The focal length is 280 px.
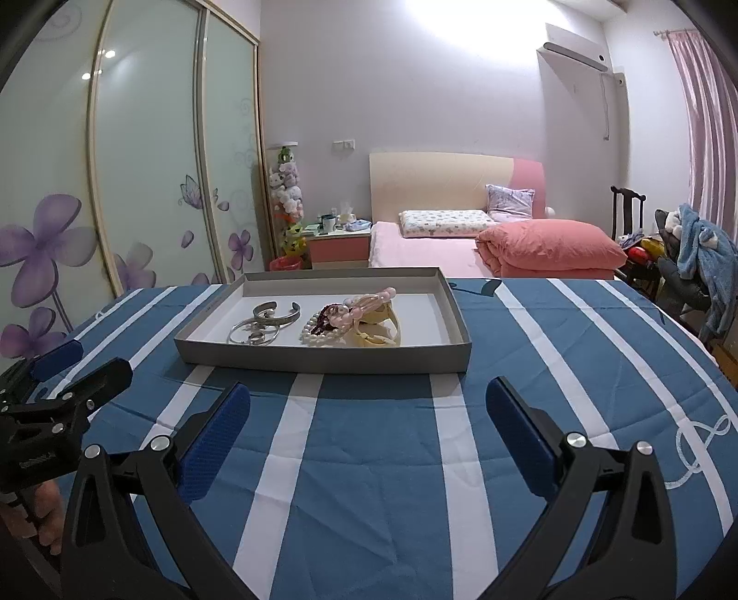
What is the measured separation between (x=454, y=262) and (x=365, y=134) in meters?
1.336

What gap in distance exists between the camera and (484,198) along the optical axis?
2.048 meters

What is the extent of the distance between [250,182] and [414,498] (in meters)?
2.230

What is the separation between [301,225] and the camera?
220.3 cm

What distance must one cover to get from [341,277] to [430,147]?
2010mm

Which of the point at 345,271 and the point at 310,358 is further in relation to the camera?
the point at 345,271

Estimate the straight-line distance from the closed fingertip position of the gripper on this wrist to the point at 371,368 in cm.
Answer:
13.7

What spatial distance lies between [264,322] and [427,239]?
1550 millimetres

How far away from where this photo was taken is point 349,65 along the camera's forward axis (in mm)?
1715

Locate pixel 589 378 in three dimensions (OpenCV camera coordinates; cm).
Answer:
(23.2, 8.3, 22.4)

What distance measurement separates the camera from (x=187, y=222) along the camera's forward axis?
1.254 m

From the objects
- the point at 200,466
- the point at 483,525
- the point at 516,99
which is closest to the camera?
the point at 200,466

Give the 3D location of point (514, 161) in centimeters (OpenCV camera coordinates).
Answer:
(119.1, -113.0, 191.9)

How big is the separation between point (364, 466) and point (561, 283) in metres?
0.468

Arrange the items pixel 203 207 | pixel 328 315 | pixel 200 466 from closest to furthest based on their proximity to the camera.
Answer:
pixel 200 466 → pixel 328 315 → pixel 203 207

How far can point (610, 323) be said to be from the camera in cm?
30.5

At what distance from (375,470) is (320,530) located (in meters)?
0.060

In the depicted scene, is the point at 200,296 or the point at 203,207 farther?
the point at 203,207

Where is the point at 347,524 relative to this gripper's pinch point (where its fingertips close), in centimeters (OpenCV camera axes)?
(-1.4, 10.4, 0.8)

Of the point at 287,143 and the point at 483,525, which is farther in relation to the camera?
the point at 287,143

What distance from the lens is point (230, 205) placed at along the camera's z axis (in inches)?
65.18

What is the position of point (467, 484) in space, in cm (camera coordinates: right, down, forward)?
(6.8, 12.6, 15.7)

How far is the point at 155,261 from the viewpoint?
3.371 feet

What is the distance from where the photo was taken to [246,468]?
174 mm

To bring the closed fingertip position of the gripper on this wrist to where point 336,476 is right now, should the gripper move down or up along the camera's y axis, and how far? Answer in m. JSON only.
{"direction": "down", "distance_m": 0.088}

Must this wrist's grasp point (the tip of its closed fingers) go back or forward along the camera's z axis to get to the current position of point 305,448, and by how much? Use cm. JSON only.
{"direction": "forward", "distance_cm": 6.5}

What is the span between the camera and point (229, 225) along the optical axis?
65.25 inches
